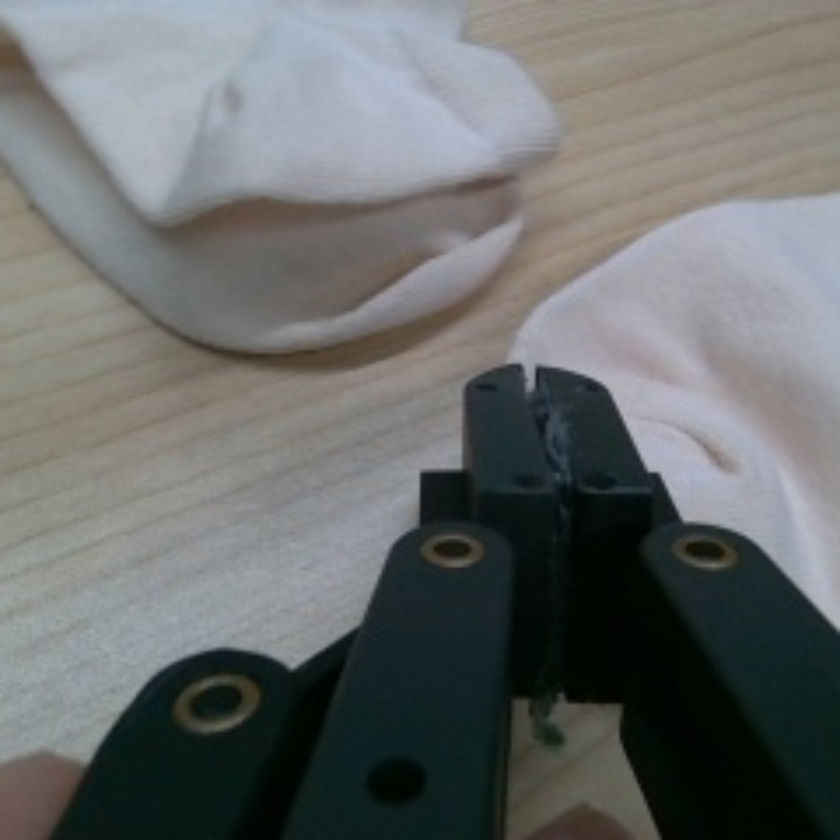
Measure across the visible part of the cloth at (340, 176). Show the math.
True size ≈ 8.4 cm
Edges: (15, 176), (516, 176)
Apparent size = 516 - 15 = 501 px
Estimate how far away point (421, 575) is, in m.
0.068
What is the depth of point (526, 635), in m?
0.078
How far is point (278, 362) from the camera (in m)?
0.119
